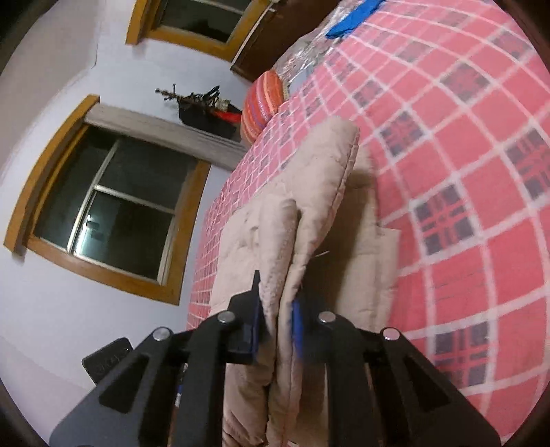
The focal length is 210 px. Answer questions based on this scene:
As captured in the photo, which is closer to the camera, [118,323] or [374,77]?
[374,77]

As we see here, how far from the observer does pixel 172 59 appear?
197.9cm

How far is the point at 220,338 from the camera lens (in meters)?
0.067

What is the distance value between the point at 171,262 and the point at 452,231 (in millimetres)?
1914

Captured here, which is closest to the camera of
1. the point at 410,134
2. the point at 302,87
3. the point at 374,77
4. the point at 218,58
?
the point at 410,134

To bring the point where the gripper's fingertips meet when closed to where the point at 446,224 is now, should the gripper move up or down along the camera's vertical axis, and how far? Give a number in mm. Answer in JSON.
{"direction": "up", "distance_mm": 37}

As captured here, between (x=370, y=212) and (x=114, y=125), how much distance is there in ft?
8.404

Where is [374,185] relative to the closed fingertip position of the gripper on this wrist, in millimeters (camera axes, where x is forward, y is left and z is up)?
(49, -89, 74)

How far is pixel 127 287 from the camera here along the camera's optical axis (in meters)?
1.409

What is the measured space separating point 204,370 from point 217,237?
2.198 ft

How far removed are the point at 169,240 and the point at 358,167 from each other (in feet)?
6.361

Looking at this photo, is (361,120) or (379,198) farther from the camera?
(361,120)

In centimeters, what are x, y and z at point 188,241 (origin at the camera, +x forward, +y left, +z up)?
(181.2, 80.3, -14.3)

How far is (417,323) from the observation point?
4.09 inches

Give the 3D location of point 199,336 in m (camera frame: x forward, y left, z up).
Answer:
(0.066, 0.028, -0.040)

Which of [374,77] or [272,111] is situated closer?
[374,77]

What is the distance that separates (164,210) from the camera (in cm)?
188.4

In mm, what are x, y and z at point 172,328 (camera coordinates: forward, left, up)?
(1470, 874, -855)

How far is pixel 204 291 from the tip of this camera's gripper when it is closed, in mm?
634

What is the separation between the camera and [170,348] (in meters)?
0.059

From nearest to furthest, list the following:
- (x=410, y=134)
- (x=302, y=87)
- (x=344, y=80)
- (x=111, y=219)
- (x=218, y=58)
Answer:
(x=410, y=134)
(x=344, y=80)
(x=302, y=87)
(x=111, y=219)
(x=218, y=58)

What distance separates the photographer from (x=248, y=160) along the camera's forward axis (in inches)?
24.93

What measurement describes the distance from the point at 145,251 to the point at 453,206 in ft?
6.772

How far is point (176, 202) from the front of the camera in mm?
1971

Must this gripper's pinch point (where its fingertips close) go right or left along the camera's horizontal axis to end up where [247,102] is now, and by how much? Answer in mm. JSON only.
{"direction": "left", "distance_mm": 226}

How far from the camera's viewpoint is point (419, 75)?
14.1 centimetres

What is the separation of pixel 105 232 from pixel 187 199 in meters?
0.910
